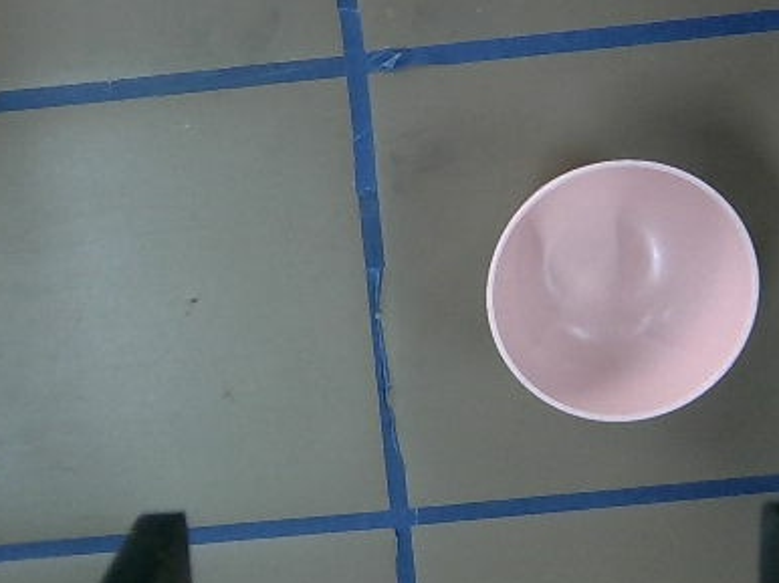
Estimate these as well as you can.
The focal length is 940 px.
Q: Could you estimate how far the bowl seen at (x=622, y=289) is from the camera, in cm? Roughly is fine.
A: The bowl seen at (x=622, y=289) sits about 46 centimeters away.
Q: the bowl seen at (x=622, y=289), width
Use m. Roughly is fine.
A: I'd say 0.12 meters.
